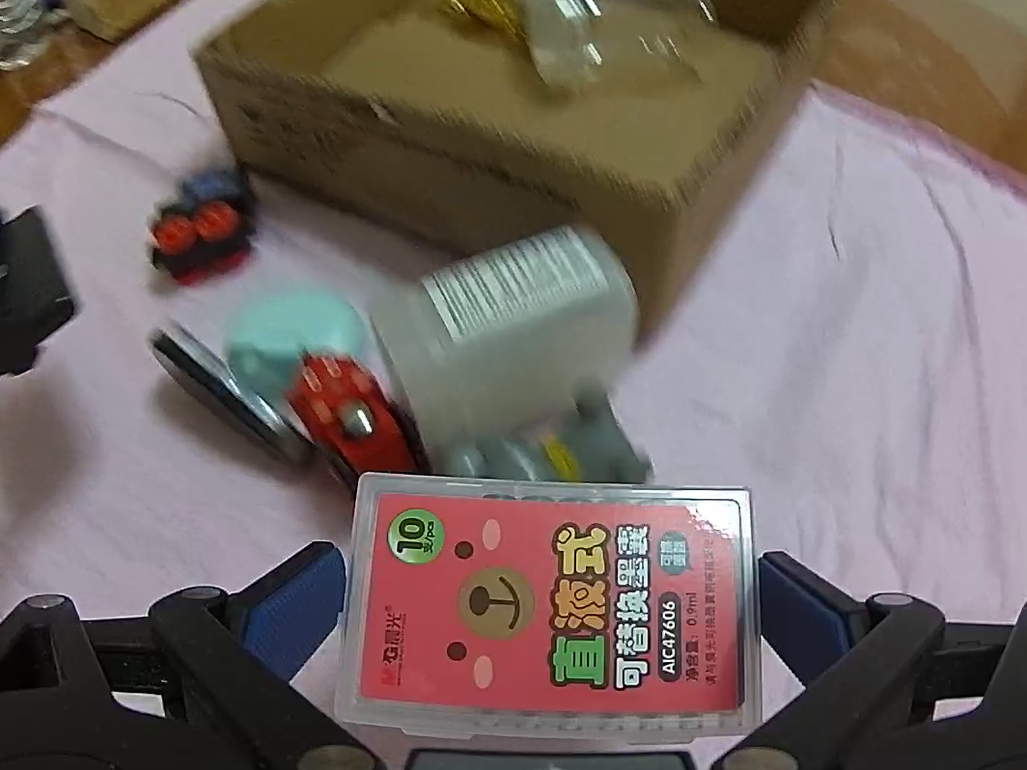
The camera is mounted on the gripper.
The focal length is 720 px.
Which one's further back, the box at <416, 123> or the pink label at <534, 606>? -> box
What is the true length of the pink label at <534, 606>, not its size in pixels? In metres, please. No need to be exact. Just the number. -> 0.07
